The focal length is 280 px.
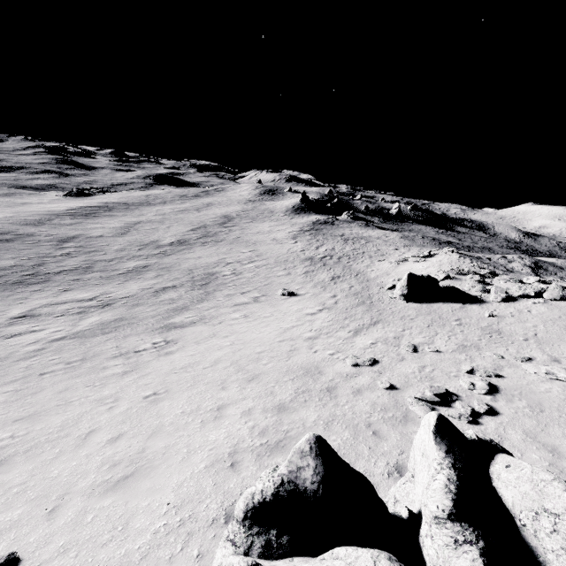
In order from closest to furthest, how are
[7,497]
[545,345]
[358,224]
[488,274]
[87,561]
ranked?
[87,561]
[7,497]
[545,345]
[488,274]
[358,224]

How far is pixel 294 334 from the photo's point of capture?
17328 mm

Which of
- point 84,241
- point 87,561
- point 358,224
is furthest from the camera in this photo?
point 358,224

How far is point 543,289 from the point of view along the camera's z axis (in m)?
19.6

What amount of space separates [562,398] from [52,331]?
26782 mm

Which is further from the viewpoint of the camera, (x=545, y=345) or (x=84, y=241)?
(x=84, y=241)

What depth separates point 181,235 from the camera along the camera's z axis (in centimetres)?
4888

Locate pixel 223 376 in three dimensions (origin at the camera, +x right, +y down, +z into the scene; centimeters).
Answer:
(-263, 411, 1246)

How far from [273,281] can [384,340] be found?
1604cm

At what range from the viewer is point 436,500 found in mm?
3992

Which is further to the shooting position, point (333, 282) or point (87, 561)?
point (333, 282)

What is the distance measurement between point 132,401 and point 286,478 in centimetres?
889

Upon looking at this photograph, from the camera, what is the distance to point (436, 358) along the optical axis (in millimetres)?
13133

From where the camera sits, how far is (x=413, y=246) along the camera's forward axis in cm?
4634

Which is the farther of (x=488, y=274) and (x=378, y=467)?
(x=488, y=274)

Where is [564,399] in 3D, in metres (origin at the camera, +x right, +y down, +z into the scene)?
(9.56, 3.95, 9.61)

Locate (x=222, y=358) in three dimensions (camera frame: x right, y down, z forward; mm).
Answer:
(-3062, 3822, 14305)

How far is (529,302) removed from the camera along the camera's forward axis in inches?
764

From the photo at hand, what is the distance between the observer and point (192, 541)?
5594 millimetres

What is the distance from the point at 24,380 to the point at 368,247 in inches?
1580

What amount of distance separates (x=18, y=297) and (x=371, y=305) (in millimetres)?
29258

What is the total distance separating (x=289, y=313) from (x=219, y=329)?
18.2 feet

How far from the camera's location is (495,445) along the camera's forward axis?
580 cm
